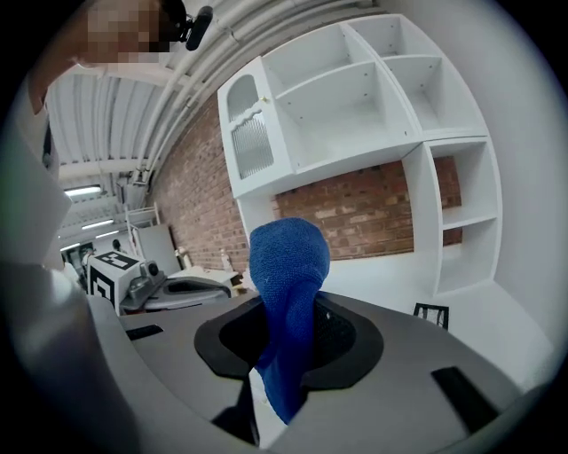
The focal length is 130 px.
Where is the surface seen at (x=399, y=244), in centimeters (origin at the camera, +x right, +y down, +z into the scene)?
(55.7, 9.9, 57.4)

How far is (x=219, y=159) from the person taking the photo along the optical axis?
0.985 meters

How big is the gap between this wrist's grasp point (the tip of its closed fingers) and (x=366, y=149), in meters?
0.404

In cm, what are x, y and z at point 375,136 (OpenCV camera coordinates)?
(36.9, -38.7, 46.4)

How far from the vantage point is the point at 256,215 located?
2.112 feet

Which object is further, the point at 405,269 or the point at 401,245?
the point at 401,245

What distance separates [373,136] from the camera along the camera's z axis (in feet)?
1.542

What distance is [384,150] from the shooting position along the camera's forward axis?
314 millimetres

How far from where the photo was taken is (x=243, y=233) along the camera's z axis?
3.339 ft

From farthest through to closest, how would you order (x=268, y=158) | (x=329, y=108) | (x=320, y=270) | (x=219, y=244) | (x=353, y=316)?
1. (x=219, y=244)
2. (x=329, y=108)
3. (x=268, y=158)
4. (x=320, y=270)
5. (x=353, y=316)

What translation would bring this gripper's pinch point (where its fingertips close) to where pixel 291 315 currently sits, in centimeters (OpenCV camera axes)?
(0.7, 0.5, -2.9)

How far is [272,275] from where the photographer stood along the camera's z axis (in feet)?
0.289

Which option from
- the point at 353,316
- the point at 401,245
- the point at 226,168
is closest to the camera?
the point at 353,316

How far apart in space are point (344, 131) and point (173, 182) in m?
2.117

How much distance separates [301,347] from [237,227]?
3.478 ft

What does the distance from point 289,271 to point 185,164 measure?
6.034 ft

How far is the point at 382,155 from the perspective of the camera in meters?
0.364

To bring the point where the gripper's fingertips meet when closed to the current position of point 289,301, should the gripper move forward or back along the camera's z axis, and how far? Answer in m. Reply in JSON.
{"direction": "back", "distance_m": 0.026}

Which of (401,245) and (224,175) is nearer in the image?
(401,245)

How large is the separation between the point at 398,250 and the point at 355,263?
24.7 cm

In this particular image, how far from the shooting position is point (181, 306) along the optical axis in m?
0.110

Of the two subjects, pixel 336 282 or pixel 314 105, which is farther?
pixel 336 282

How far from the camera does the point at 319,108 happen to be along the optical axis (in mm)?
481

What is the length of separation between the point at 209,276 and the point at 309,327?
1.368m

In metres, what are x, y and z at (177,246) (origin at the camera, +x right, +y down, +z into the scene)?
(-1.877, 0.350, 1.814)

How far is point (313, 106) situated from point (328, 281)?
2.697 feet

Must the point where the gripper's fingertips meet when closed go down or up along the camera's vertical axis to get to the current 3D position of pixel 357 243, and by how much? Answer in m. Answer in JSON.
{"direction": "down", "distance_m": 0.046}
